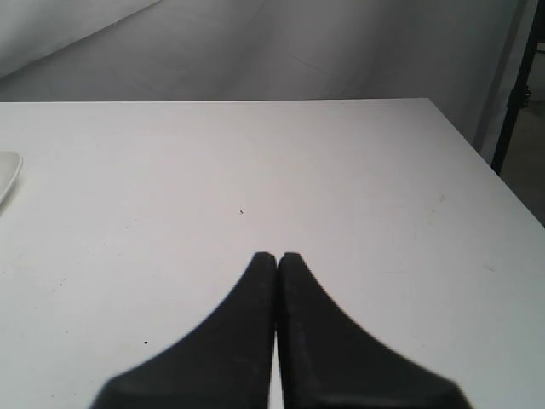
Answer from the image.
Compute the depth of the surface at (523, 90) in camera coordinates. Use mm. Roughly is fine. around 877 mm
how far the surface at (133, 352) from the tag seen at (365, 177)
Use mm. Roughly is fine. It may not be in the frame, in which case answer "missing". missing
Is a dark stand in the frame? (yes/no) yes
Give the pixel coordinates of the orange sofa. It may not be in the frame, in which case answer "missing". missing
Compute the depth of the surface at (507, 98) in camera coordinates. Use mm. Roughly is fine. around 925 mm
